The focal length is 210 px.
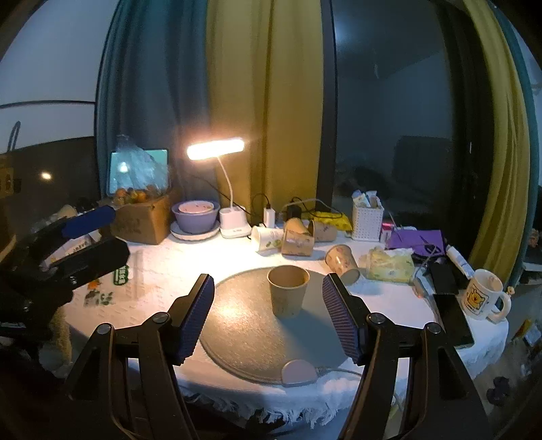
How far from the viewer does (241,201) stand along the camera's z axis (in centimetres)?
72.1

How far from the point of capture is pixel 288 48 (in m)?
0.48

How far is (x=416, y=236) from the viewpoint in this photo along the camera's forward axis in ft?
1.88

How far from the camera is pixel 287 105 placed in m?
0.58

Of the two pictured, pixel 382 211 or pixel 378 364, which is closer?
pixel 378 364

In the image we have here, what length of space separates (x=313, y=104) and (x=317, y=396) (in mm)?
706

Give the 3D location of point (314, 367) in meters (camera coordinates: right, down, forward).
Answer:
(0.066, 0.212, 0.244)

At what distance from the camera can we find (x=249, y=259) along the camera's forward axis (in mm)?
561

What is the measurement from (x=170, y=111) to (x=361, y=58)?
771 mm

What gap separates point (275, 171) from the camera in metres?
0.68

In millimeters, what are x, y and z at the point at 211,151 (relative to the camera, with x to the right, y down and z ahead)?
(-152, -187, 518)

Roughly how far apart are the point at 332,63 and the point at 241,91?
36.8 cm

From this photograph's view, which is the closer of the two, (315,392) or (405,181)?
(315,392)

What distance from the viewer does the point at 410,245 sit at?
542 mm

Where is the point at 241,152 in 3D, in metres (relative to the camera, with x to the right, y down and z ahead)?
(-0.088, -0.221, 0.636)

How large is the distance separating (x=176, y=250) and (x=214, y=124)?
1.346 feet

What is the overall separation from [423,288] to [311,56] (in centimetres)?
70.9

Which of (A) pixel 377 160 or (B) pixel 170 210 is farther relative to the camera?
(A) pixel 377 160

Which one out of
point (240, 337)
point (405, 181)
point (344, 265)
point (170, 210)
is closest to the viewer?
point (240, 337)

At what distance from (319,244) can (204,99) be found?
0.59 m

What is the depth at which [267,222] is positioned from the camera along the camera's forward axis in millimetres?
694

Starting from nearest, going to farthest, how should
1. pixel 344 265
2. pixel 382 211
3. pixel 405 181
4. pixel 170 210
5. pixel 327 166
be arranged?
pixel 344 265 < pixel 382 211 < pixel 170 210 < pixel 327 166 < pixel 405 181

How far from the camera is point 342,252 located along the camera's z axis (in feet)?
1.53
